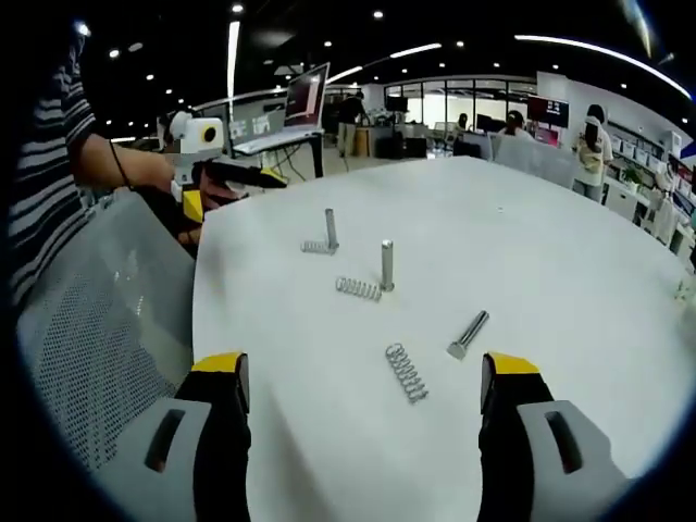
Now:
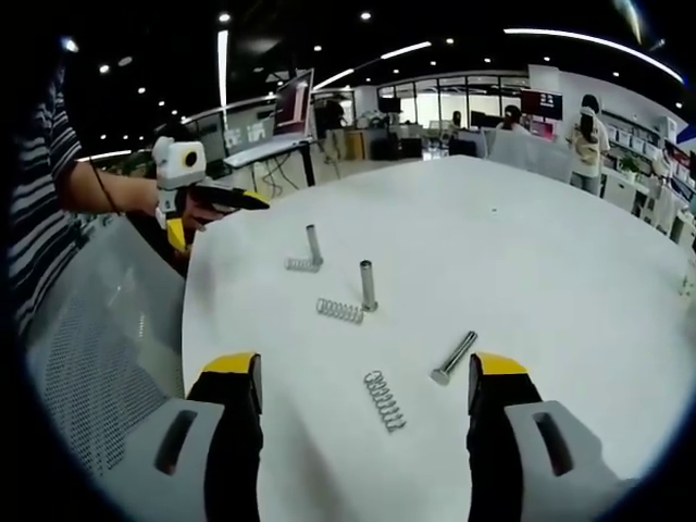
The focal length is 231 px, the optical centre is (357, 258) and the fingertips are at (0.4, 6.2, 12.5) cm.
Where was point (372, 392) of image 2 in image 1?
[393, 364]
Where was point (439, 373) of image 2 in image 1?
[457, 346]
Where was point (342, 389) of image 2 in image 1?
[362, 364]
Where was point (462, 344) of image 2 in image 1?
[476, 322]
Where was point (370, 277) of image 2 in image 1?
[390, 258]
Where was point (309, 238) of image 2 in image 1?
[327, 222]
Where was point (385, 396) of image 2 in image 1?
[407, 367]
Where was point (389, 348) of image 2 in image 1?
[408, 324]
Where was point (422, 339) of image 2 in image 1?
[438, 317]
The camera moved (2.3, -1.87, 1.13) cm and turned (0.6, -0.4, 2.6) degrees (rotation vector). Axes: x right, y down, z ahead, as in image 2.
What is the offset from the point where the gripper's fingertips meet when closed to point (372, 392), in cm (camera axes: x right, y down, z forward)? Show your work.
In image 1: (393, 364)
Lens distortion: large, but it mostly cancels out here
Without the rotation = (393, 364) rotated by (-0.6, 0.4, -2.6) degrees = (400, 365)
Disparity in x = 400 - 372 = 28 px
Pixels from centre = 400 - 357 = 43 px
Depth = (focal length · move right - pixels from centre · move ahead) / disparity = (231 · 2.3 - 43 · 1.13) / 28 = (531.3 - 48.59) / 28 = 482.71 / 28 = 17.2 cm
Right of the camera ≈ 1.3 cm
Down from the camera ≈ 11.4 cm
Offset = (right, down, depth) - fingertips = (1.3, 11.4, 17.2) - (0.4, 6.2, 12.5) = (0.9, 5.2, 4.7) cm
Between the fingers? no
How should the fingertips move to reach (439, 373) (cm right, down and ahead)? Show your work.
In image 1: (457, 346)
Lens distortion: too large to triangulate
Depth ≈ 16.1 cm
Right of the camera ≈ 6.7 cm
Down from the camera ≈ 9.3 cm
Offset = (right, down, depth) - fingertips = (6.7, 9.3, 16.1) - (0.4, 6.2, 12.5) = (6.3, 3.1, 3.6) cm
Between the fingers? no
